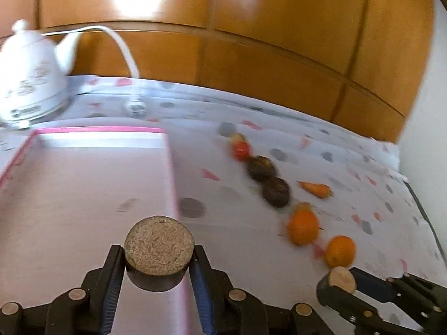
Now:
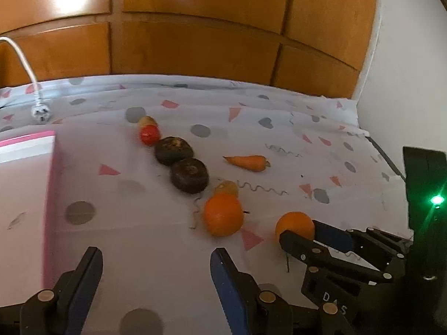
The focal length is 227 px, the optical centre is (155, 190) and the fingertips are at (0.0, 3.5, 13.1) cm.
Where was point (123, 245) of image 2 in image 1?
[232, 242]
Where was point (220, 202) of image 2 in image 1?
[303, 217]
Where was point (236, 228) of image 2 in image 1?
[310, 240]
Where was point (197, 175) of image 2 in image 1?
[283, 192]
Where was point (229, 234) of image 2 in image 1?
[304, 244]
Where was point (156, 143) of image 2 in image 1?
[247, 159]
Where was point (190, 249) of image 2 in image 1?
[279, 251]
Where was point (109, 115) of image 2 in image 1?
[200, 124]
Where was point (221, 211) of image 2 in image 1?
[304, 225]
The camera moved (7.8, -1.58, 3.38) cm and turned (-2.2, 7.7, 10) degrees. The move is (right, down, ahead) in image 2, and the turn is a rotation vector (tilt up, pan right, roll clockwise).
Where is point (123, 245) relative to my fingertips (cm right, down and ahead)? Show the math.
Match in image 1: (232, 242)
Lens distortion: small
Without the rotation = (232, 242) rotated by (2.2, -7.7, -10) degrees = (206, 220)
Disparity in x = 206 - 123 = 83 px
Pixels from centre = 206 - 155 = 51 px
Depth = (focal length · move right - pixels from centre · move ahead) / disparity = (227 · 7.8 - 51 · 3.38) / 83 = (1770.6 - 172.38) / 83 = 1598.22 / 83 = 19.3 cm
Right of the camera = (x - centre x) · depth / focal length = (123 - 155) · 19.3 / 227 = -2.7 cm
Down from the camera = (y - centre y) · depth / focal length = (245 - 190) · 19.3 / 227 = 4.7 cm
From the fingertips = (right, down, depth) - fingertips = (-2.7, 4.7, 19.3) - (0.0, 3.5, 13.1) = (-2.7, 1.2, 6.2) cm
Is that point where the fingertips would close? no
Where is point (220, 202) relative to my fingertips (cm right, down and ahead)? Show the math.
Match in image 1: (303, 217)
Lens distortion: too large to triangulate
Depth by eye ≈ 19.0 cm
Right of the camera ≈ 5.6 cm
Down from the camera ≈ 1.0 cm
From the fingertips = (right, down, depth) - fingertips = (5.6, 1.0, 19.0) - (0.0, 3.5, 13.1) = (5.6, -2.5, 5.9) cm
Is that point where the fingertips would close? no
